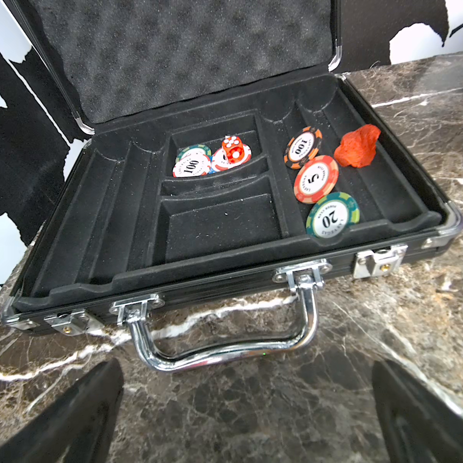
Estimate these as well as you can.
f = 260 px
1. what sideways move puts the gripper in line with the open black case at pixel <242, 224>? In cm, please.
0.2 centimeters to the left
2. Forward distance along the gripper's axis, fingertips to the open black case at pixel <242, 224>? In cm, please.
12.5 centimeters
